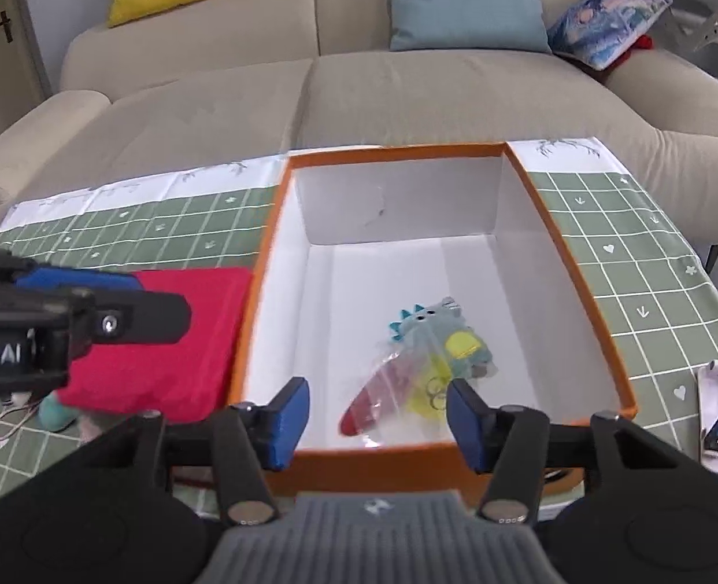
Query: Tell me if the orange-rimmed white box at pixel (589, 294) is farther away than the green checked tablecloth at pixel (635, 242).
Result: no
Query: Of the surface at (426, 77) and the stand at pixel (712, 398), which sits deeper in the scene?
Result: the surface at (426, 77)
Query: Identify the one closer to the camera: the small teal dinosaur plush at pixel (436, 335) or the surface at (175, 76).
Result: the small teal dinosaur plush at pixel (436, 335)
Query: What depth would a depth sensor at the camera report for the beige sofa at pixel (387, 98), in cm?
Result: 74.8 centimetres
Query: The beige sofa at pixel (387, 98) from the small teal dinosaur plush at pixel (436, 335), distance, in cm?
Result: 58.0 centimetres
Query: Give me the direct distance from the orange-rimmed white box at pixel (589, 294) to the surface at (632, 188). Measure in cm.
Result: 38.4 centimetres
